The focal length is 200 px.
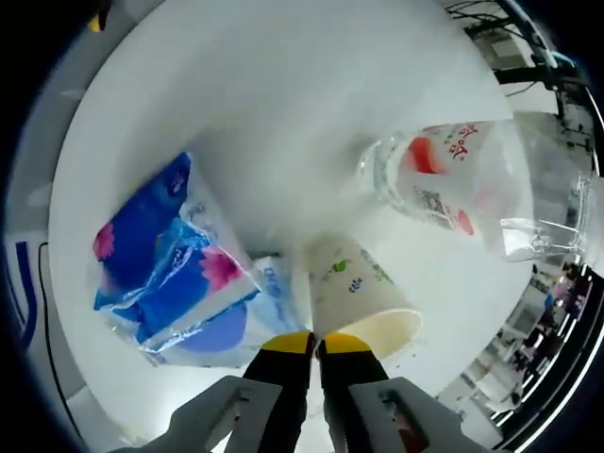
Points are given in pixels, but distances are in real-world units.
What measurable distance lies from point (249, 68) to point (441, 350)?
1.762 ft

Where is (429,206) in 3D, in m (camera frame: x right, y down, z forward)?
(0.054, -0.013, 0.080)

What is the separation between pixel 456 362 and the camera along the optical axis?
0.392m

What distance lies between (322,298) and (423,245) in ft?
0.474

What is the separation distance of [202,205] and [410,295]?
23.3cm

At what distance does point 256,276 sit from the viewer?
0.376 feet

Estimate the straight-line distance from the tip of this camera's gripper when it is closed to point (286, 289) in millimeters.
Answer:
40

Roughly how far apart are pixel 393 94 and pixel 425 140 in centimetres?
10.4

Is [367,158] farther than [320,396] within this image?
No

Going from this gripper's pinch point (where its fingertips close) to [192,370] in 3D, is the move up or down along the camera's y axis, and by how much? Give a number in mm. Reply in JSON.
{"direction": "down", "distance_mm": 126}

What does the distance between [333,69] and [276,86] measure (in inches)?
2.00

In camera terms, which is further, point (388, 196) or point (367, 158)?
point (367, 158)

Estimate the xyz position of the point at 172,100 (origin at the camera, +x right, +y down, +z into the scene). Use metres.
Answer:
(-0.111, -0.107, 0.102)

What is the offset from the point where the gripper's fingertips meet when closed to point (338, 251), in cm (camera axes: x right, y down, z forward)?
(0.8, -4.3, 1.5)

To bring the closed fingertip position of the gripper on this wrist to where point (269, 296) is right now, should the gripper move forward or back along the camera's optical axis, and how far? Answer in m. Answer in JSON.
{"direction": "forward", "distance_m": 0.031}

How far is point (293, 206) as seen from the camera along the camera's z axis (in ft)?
0.498

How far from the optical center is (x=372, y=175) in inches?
5.49

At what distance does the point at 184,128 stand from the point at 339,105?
0.402ft

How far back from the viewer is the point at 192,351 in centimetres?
16.1

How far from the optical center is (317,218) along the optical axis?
0.159 m

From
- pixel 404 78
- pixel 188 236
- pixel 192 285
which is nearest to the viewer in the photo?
pixel 188 236

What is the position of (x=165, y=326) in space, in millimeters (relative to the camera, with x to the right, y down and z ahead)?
(-109, 68, 108)

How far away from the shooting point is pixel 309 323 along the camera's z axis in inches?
7.55

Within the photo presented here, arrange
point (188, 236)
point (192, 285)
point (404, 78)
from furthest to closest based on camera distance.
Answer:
1. point (404, 78)
2. point (192, 285)
3. point (188, 236)

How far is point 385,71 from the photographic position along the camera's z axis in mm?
128

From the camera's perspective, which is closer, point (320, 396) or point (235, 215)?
point (235, 215)

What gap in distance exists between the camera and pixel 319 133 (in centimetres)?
13.8
